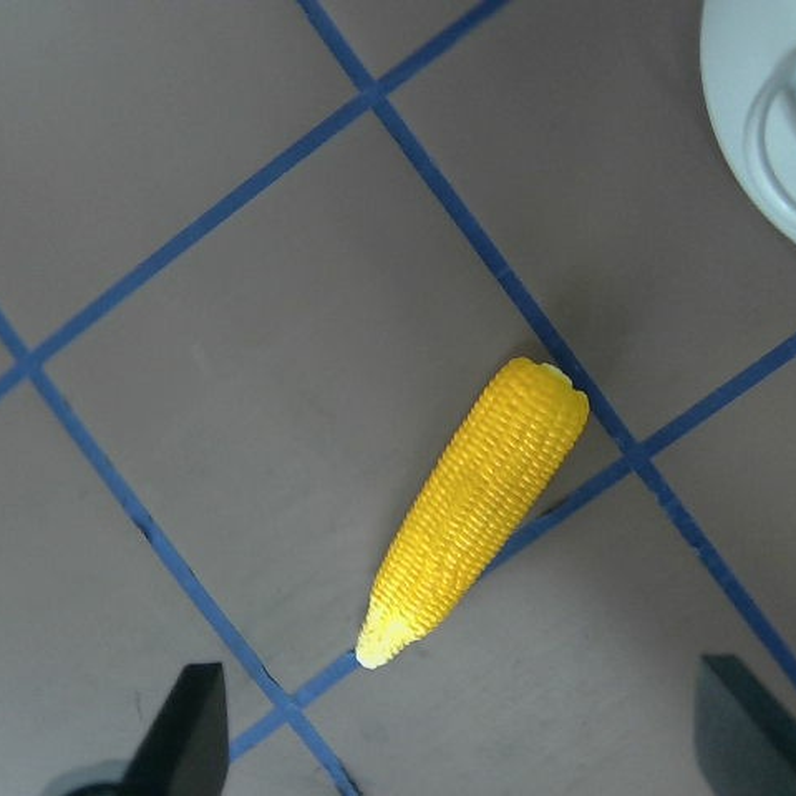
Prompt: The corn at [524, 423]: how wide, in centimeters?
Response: Around 4.8 cm

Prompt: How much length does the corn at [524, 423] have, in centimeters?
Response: Around 18.5 cm

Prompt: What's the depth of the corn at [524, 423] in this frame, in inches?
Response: Around 14.5 in

